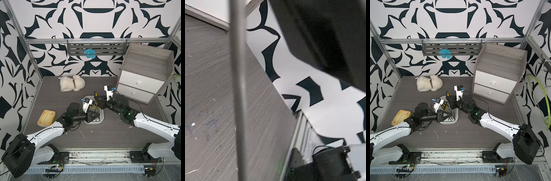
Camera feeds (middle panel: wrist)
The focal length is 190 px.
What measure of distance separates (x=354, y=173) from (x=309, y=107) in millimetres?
378

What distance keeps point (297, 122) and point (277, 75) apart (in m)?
0.178

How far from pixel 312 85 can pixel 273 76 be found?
0.143 m

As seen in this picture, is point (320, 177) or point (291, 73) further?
point (291, 73)

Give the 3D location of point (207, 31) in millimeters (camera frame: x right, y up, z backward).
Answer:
(-179, 144, -485)

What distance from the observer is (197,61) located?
0.397m

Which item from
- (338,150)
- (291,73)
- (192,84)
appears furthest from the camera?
(291,73)

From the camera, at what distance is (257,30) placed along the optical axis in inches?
26.77

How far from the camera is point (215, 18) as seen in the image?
49.3 centimetres

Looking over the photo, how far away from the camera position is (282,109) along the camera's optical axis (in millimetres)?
657

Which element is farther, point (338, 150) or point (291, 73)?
point (291, 73)

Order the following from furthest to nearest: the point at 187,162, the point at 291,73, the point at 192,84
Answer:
1. the point at 291,73
2. the point at 192,84
3. the point at 187,162

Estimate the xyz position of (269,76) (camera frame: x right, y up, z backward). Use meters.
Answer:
(-0.028, 0.048, -0.731)

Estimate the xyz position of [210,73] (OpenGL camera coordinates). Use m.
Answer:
(-0.148, 0.036, -0.416)

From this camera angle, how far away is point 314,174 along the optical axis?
434mm

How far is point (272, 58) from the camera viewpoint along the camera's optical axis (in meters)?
0.705

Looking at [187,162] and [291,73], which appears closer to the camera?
[187,162]

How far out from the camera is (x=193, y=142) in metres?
0.293

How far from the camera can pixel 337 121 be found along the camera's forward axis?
755 millimetres

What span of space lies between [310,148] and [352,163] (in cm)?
29.5

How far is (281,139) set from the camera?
21.58 inches

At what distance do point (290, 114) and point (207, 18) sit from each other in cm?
40.6

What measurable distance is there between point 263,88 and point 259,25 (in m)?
0.212
